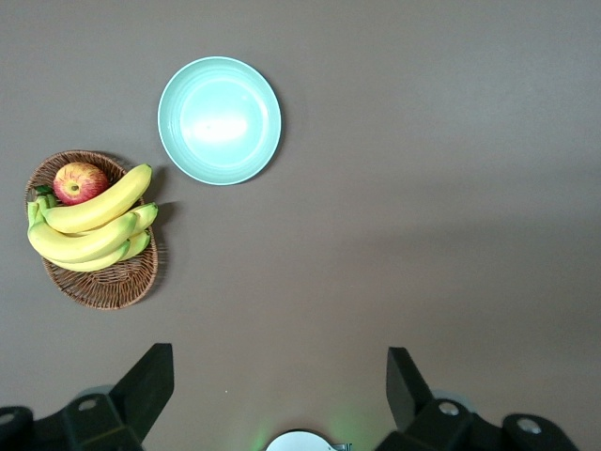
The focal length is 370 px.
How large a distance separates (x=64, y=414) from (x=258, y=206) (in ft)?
1.762

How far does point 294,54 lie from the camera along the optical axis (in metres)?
0.578

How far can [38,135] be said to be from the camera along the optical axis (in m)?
0.614

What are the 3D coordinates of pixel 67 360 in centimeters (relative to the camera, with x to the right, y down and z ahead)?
(-46.4, 25.7, 70.8)

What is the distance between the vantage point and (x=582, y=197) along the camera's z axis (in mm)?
616

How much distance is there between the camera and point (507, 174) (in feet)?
2.003

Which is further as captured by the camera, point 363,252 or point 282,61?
point 363,252

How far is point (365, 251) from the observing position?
0.642 m

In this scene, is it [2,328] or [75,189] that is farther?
[2,328]

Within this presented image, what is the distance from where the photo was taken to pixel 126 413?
11.4 centimetres

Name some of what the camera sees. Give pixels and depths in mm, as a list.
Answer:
- brown wicker basket (103, 283): 659 mm
- red-yellow apple (80, 181): 560 mm
- pale mint plate (221, 119): 597 mm

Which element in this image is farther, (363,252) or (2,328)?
(2,328)

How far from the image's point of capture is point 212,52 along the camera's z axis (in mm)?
580

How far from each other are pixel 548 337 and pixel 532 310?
0.065 m

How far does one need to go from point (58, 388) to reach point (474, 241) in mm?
849

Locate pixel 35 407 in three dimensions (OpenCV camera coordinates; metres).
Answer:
(-0.544, 0.360, 0.733)

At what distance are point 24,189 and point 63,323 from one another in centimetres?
25.9

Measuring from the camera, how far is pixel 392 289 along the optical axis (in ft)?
2.154
